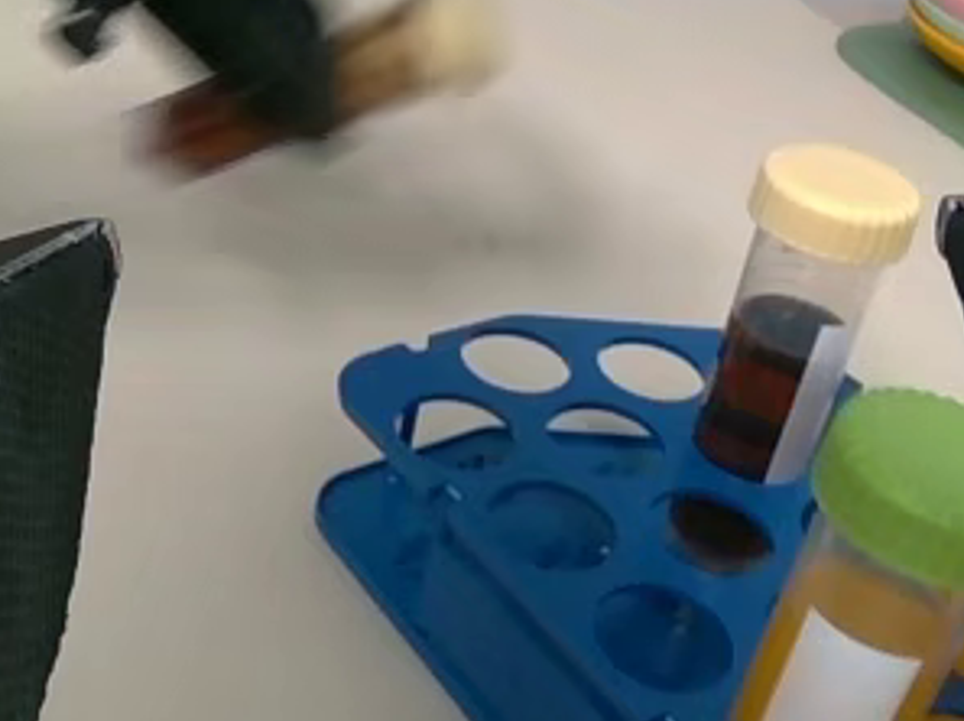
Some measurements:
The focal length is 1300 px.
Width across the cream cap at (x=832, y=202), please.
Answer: 3.2cm.
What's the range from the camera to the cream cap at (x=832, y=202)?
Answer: 25.8cm.
